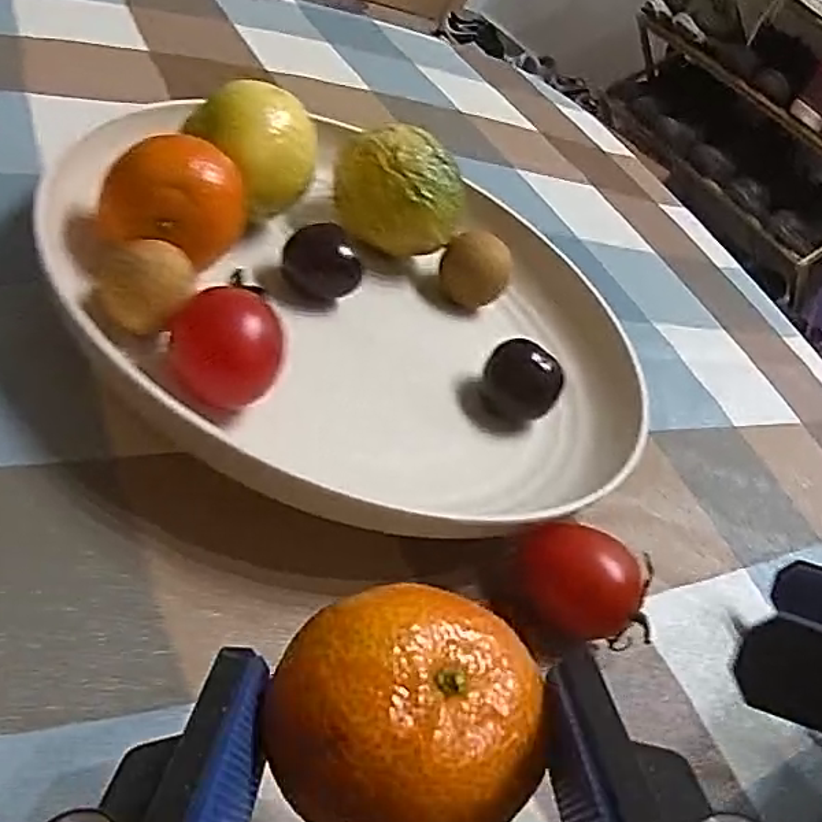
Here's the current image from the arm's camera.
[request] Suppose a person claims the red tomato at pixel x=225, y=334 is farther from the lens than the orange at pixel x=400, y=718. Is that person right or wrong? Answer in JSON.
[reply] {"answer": "right"}
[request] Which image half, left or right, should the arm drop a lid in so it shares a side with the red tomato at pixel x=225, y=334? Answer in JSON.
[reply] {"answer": "left"}
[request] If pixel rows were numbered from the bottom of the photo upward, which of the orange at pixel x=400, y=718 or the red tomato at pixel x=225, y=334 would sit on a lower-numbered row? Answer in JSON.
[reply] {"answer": "the orange"}
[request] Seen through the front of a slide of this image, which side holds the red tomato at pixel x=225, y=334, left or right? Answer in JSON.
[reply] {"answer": "left"}
